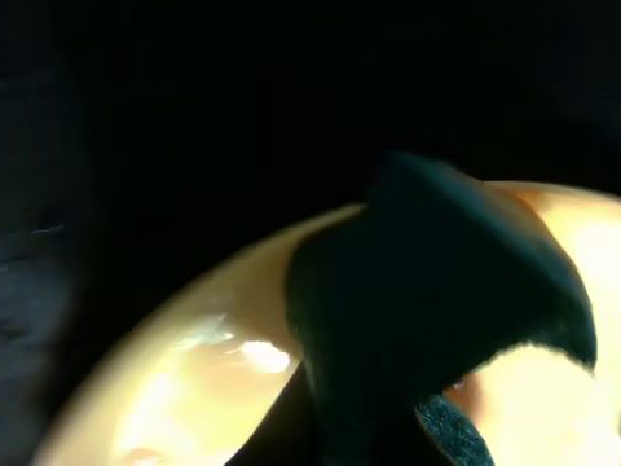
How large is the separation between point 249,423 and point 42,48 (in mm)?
92

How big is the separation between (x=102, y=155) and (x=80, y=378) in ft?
0.173

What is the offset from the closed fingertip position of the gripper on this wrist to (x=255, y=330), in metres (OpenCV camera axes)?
(-0.019, -0.011, 0.003)

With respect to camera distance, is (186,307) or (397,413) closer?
(397,413)

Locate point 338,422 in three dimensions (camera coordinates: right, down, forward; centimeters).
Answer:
(0.5, 3.2, 7.0)

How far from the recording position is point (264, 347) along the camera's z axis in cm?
10.0

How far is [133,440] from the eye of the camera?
108mm

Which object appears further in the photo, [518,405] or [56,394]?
[518,405]

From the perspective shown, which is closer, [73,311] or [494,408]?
[73,311]

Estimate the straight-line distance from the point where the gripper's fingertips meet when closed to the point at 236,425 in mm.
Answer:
32

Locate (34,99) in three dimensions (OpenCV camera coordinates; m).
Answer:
(-0.048, -0.023, 0.076)

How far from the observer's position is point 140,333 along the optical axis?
0.317ft

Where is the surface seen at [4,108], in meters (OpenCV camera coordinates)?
(-0.052, -0.021, 0.076)

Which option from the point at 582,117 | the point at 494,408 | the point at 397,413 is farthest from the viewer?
the point at 494,408

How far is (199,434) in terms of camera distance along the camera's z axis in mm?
109

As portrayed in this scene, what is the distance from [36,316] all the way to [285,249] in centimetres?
5.3

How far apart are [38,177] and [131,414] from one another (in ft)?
0.196

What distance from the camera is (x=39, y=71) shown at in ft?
0.244

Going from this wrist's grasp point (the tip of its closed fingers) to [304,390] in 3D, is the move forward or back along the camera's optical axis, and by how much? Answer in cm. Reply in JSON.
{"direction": "back", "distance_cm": 1.9}

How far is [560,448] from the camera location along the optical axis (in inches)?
5.34

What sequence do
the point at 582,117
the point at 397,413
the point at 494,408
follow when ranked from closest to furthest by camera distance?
the point at 397,413 → the point at 582,117 → the point at 494,408

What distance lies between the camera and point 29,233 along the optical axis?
84mm

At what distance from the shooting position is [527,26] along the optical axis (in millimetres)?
82

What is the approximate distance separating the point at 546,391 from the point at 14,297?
5.56 inches

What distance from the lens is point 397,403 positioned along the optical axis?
7.0 centimetres

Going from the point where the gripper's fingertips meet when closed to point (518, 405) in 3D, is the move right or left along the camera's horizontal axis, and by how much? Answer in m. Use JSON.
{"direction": "right", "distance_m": 0.057}
